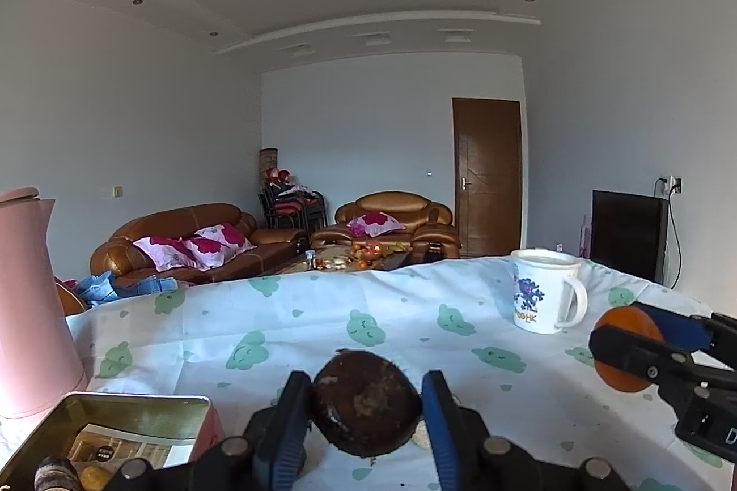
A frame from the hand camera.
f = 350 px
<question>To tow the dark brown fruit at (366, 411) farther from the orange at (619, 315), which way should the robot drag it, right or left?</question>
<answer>left</answer>
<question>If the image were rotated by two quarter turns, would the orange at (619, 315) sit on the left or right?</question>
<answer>left</answer>
